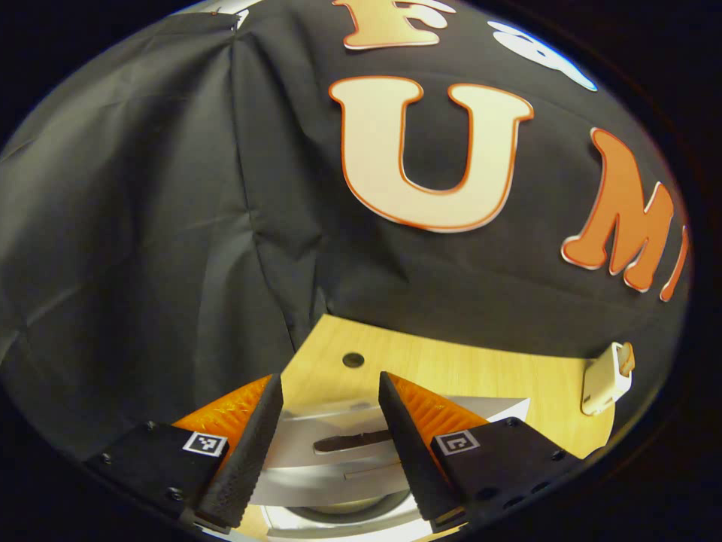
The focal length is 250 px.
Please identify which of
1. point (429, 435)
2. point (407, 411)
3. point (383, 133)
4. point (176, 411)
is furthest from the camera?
point (176, 411)

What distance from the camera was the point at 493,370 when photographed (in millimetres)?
526

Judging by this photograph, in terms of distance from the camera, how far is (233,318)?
59.5 centimetres

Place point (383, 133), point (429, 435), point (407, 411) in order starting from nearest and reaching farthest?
point (429, 435), point (407, 411), point (383, 133)

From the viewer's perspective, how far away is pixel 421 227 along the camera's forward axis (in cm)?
42.3

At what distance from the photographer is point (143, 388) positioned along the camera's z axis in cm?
36.1

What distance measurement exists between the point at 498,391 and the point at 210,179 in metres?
0.91

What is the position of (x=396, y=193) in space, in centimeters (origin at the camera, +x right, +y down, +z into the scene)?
(6.6, -15.4, 40.1)

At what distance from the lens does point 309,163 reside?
47.2cm

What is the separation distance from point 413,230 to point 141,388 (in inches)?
31.27

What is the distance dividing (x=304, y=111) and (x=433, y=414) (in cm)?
55.9

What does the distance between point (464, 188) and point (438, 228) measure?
0.10 m

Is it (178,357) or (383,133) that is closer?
(383,133)

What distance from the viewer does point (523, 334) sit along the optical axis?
481mm

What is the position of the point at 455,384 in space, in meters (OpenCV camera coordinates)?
(0.242, 0.310, 0.501)

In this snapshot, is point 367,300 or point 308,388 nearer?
point 308,388

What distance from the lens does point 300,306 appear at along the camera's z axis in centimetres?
68.4

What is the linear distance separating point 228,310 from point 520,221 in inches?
27.94

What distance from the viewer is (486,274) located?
0.42 m

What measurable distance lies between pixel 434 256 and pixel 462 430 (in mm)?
406

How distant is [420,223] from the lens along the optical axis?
16.46 inches

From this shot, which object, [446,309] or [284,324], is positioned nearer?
[446,309]

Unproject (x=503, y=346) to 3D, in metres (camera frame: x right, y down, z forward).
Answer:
(0.392, 0.224, 0.539)
